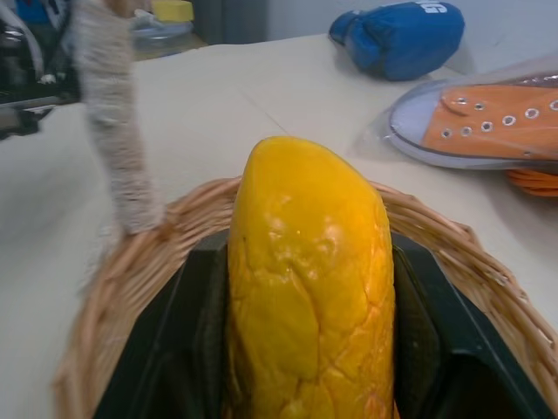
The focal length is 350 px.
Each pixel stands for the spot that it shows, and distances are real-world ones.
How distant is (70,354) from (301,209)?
10.9cm

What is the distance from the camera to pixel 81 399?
0.111m

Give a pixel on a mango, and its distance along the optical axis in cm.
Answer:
(309, 289), 6.2 cm

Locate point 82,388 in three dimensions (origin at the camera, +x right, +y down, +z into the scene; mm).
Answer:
(-64, 60, 114)

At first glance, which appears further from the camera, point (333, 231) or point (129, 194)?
point (129, 194)

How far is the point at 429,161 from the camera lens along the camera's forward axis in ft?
1.328

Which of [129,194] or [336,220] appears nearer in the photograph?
[336,220]

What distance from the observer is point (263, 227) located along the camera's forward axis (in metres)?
0.067

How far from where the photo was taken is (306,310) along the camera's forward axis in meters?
0.060

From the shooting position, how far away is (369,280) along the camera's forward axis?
0.064 metres

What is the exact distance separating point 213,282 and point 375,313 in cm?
3.1

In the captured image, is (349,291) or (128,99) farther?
(128,99)

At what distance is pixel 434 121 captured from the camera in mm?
392

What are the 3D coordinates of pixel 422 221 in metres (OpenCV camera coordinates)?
(0.086, 0.007, 0.200)

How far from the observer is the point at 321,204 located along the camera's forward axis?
6.8 cm

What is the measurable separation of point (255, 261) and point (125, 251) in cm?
11.0

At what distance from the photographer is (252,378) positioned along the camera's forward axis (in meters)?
0.063

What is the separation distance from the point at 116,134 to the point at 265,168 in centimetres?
8.3
